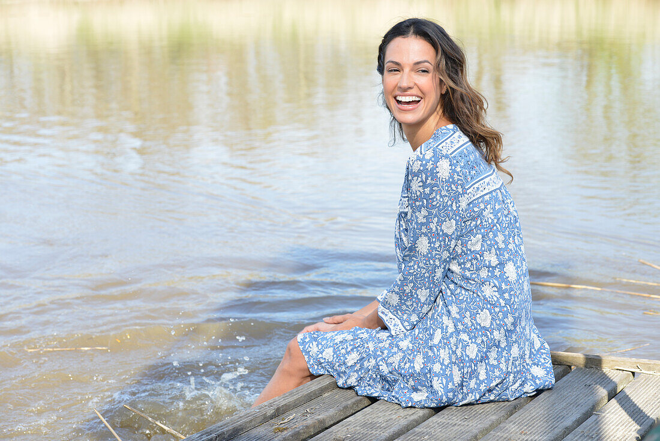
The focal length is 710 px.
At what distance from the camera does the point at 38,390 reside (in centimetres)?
394

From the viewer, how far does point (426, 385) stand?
8.29ft

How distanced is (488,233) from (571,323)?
2560 millimetres

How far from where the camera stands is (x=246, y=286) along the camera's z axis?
535cm

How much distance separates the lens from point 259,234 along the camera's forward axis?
21.0ft

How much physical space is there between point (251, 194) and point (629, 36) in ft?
54.3

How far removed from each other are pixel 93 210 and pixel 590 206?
190 inches

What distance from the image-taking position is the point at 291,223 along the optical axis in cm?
665

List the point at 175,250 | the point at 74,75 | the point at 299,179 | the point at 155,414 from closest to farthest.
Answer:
the point at 155,414 → the point at 175,250 → the point at 299,179 → the point at 74,75

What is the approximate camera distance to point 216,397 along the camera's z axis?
3893 mm

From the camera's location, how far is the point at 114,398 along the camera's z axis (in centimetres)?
387

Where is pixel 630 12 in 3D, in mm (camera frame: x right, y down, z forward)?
(12266, -8475, 29062)

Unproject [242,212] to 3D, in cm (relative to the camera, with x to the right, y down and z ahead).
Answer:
(-85, -7, 692)

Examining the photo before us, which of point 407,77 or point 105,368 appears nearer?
point 407,77

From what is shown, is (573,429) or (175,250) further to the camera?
(175,250)

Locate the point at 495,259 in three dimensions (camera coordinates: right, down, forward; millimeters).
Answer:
(576, 135, 2482)

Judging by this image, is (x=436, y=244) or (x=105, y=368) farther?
(x=105, y=368)

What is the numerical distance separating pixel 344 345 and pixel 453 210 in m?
0.68

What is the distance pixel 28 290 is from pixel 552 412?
157 inches

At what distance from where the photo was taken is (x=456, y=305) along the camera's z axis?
2510mm

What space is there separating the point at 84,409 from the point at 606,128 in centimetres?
835

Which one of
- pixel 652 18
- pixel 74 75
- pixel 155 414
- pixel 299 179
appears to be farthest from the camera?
pixel 652 18

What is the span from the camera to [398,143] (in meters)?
9.88
